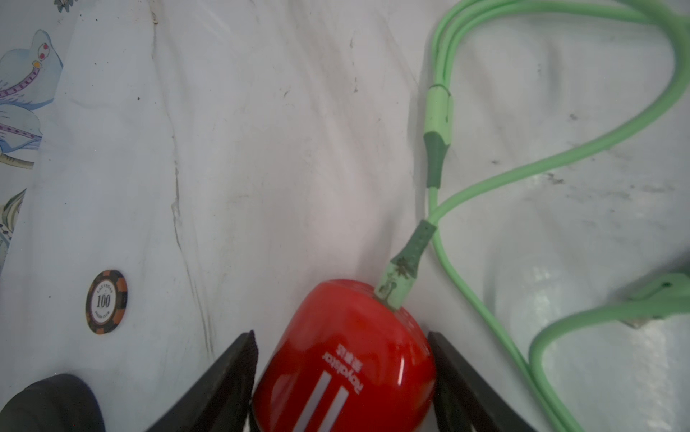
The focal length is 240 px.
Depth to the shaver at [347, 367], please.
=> 0.073 m.
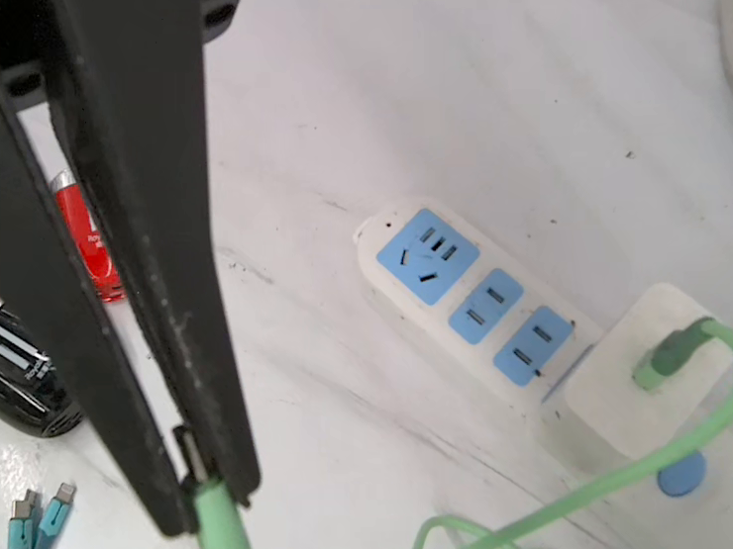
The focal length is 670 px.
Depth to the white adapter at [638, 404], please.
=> 0.223 m.
